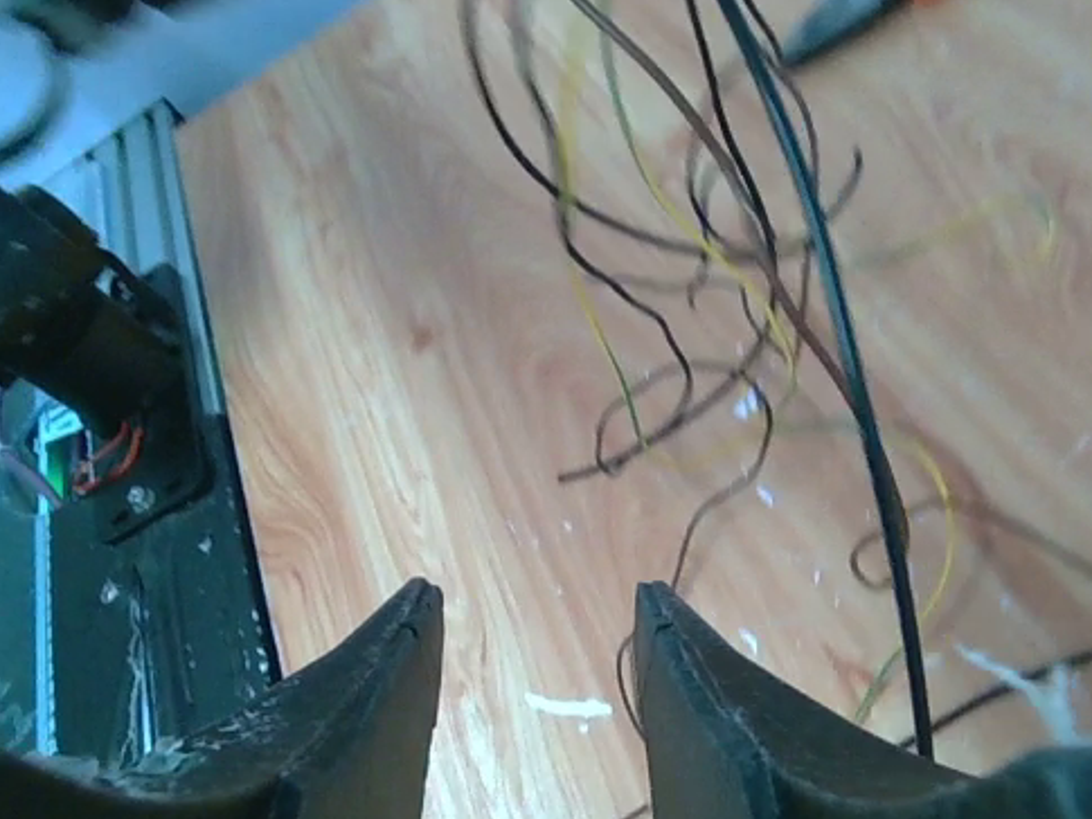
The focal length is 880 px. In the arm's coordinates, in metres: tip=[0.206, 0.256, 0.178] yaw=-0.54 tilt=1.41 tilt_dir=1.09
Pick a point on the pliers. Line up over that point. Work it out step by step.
Pliers: at (847, 16)
Spot straight below the gripper: (719, 791)
Offset right in the image: about 0.102 m
Offset up in the image: about 0.341 m
Image right, in the arm's axes = (cos(yaw), sin(yaw)) = (cos(-0.54), sin(-0.54)) = (0.858, -0.514)
Image up, in the arm's axes = (-sin(yaw), cos(yaw)) = (0.514, 0.858)
Move = offset right * image right + offset up * image up = 0.102 * (0.858, -0.514) + 0.341 * (0.514, 0.858) = (0.263, 0.240) m
Goal = tip + move = (0.206, 0.256) + (0.263, 0.240) = (0.469, 0.496) m
Distance to move = sqrt(0.263^2 + 0.240^2) = 0.356 m
Already lined up (within 0.02 m)? 0.356 >= 0.02, so no
